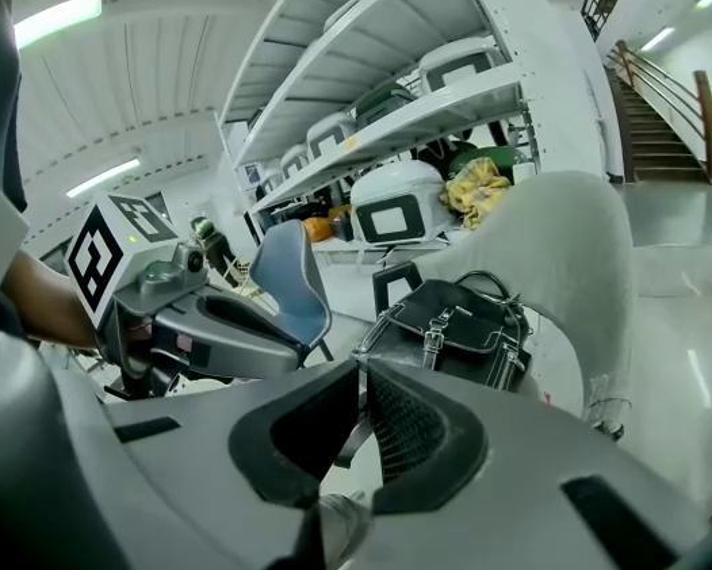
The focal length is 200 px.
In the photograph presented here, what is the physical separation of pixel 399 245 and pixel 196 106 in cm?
357.7

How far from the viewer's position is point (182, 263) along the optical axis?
0.145 meters

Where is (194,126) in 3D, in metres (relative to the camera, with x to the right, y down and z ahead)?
(-2.647, -2.447, 2.213)

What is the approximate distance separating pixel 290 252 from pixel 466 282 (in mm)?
590

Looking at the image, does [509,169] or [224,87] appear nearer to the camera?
[509,169]

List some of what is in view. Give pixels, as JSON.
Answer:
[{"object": "bag", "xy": [456, 322]}]

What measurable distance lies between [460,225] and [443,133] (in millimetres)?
673

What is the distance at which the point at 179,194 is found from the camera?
305.1cm

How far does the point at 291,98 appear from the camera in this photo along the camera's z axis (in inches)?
31.35

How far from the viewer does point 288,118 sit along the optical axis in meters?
0.996

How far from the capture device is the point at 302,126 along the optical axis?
3.870 ft

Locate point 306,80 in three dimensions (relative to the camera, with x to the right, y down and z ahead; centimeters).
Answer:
(-24.6, -95.9, 68.5)

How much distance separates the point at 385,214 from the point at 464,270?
32.1 cm

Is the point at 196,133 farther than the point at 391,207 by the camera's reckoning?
Yes

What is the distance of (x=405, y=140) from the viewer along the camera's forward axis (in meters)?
0.929

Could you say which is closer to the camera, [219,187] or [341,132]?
[341,132]

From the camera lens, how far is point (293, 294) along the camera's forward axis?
0.781 m

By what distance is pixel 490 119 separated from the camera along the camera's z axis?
2.264 ft
